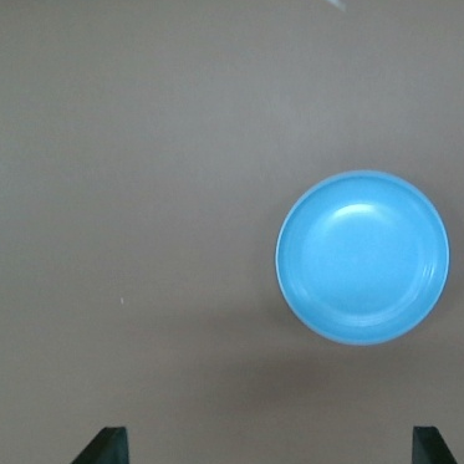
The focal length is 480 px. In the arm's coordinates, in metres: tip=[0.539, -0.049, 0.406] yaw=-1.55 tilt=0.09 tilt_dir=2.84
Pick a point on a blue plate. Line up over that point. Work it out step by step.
Blue plate: at (363, 259)
Going straight down, the gripper lands at: (303, 248)
Offset right in the image ≈ 0.070 m
Offset up in the image ≈ -0.015 m
Image right, in the arm's axes = (cos(yaw), sin(yaw)) = (cos(-1.55), sin(-1.55)) = (0.021, -1.000)
Image up, in the arm's axes = (-sin(yaw), cos(yaw)) = (1.000, 0.021)
Move = offset right × image right + offset up × image up = 0.070 × (0.021, -1.000) + (-0.015) × (1.000, 0.021) = (-0.014, -0.070) m
Goal = tip + move = (0.539, -0.049) + (-0.014, -0.070) = (0.525, -0.119) m
Distance to move = √((-0.014)² + (-0.070)²) = 0.071 m
Already lined up (within 0.02 m)? 0.071 ≥ 0.02, so no
